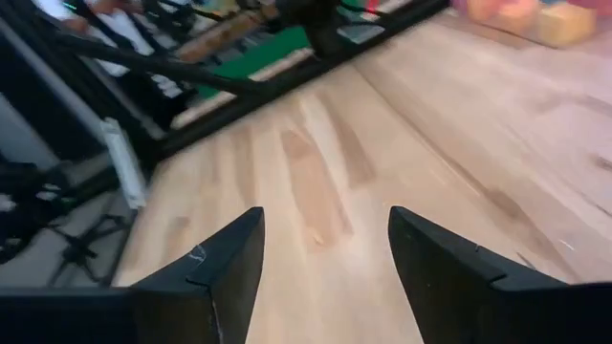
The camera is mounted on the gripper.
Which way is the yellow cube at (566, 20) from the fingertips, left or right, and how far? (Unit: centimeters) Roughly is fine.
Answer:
right by 24
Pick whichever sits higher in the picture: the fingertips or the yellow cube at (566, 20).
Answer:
the yellow cube at (566, 20)
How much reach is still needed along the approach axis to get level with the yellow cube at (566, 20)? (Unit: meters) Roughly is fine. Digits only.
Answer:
0.23
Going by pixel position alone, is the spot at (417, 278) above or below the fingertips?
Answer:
below
